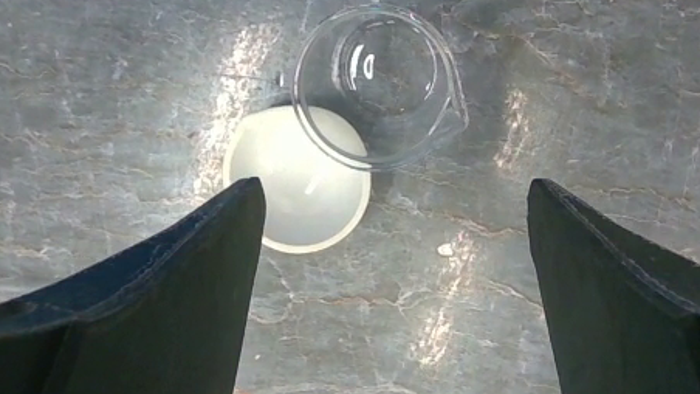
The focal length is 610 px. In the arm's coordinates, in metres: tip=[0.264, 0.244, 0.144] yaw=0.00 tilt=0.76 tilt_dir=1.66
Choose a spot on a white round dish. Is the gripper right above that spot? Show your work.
White round dish: pixel (298, 185)
Spot straight below the gripper: (420, 122)
Error right in the picture ≈ -0.053 m
Error up in the picture ≈ -0.027 m
Picture right, in the arm's axes = (cos(yaw), sin(yaw)) = (cos(0.00), sin(0.00)) = (1.000, 0.000)
Picture up, in the arm's axes = (-sin(yaw), cos(yaw)) = (0.000, 1.000)
Move = error right * picture right + error up * picture up = -0.053 * (1.000, 0.000) + (-0.027) * (0.000, 1.000) = (-0.053, -0.027) m
Target = tip + move = (0.264, 0.244) + (-0.053, -0.027) = (0.211, 0.217) m
Length of the move = sqrt((-0.053)^2 + (-0.027)^2) = 0.059 m
Lined up (within 0.02 m)? 0.059 >= 0.02, so no
